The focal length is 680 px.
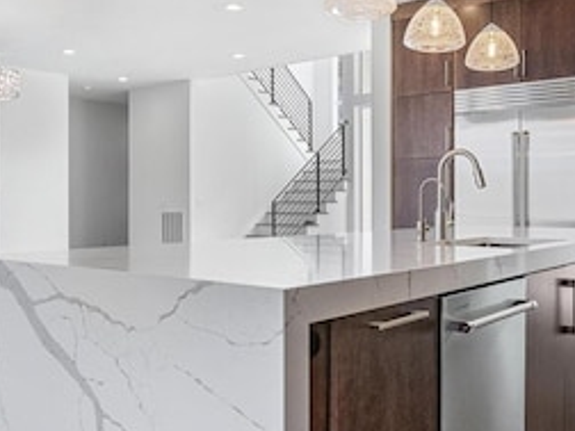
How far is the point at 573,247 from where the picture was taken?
2.55 m

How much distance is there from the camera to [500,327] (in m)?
1.99

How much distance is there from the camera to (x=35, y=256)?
6.54 ft

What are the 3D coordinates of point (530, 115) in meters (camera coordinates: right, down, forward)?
(2.00, -0.83, 5.46)

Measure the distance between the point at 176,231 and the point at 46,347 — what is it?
28.1 ft

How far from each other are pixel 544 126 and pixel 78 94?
830cm

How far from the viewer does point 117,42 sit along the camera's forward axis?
25.6ft

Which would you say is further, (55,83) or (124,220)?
(124,220)

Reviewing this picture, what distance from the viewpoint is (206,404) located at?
137cm

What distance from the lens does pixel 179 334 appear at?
1420mm

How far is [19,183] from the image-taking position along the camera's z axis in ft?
29.8

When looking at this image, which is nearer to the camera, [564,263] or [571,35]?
[564,263]

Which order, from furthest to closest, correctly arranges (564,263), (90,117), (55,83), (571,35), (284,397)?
(90,117), (55,83), (571,35), (564,263), (284,397)

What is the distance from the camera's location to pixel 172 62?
29.2 ft

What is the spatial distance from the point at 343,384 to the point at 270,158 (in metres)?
9.65

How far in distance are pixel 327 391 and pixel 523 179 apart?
4562 mm

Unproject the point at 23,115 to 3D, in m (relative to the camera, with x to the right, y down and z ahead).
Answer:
(-3.47, -1.33, 9.14)

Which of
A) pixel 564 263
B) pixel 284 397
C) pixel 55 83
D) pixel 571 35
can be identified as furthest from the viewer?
pixel 55 83

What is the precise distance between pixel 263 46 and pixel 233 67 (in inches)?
51.1

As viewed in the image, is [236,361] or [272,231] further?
[272,231]

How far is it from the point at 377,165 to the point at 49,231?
5.22 m

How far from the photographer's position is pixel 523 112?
549 centimetres

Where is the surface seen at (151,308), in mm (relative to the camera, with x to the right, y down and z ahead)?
(-290, 201, 1478)
